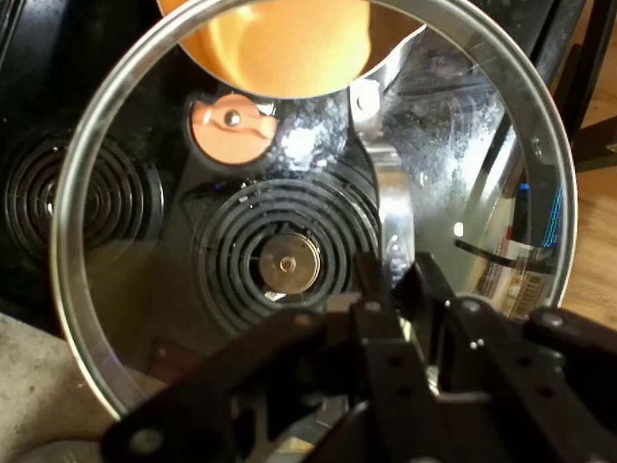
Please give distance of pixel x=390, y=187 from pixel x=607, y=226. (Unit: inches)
About 56.5 inches.
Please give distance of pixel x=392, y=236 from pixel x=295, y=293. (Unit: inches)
About 14.0 inches.
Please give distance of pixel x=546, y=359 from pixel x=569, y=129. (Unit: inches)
About 21.1 inches.
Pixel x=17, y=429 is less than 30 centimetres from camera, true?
No
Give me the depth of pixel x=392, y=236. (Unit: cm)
16.1 centimetres, roughly.
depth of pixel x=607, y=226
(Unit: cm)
Its depth is about 136.3 centimetres.
